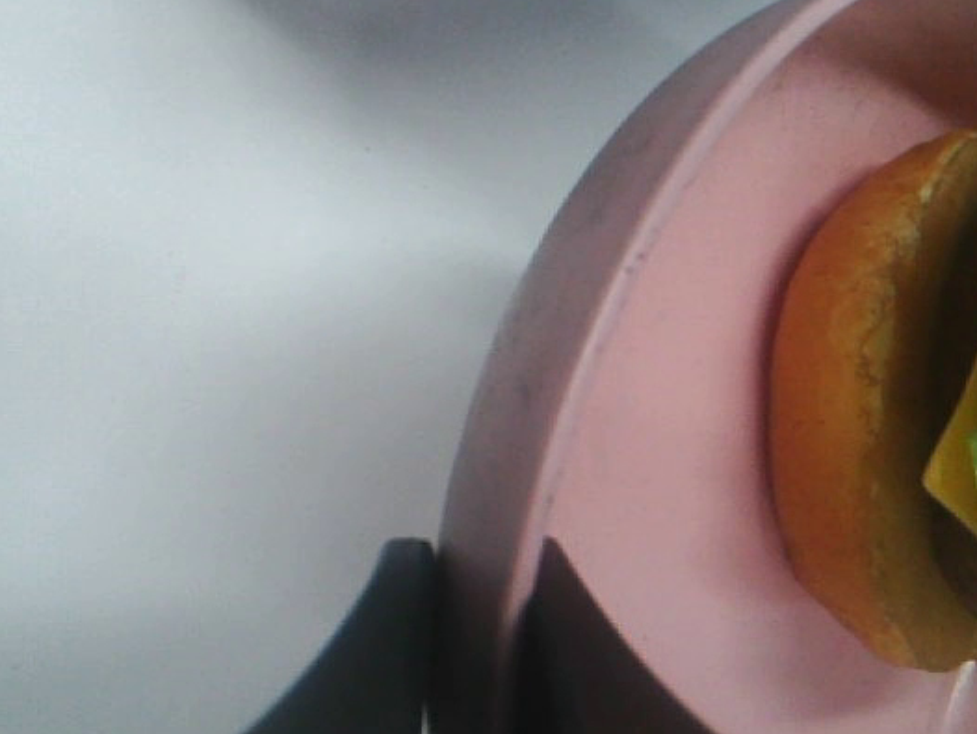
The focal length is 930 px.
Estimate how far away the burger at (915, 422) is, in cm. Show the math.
Real span ≈ 8.7 cm
Opposite edges: (915, 147), (915, 668)
Span in the image = 668 - 147 = 521 px
Distance from the camera = focal length × real span / span in the image = 930 × 8.7 / 521 = 15.5 cm
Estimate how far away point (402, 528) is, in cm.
27.5
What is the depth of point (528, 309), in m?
0.110
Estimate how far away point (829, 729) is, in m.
0.175
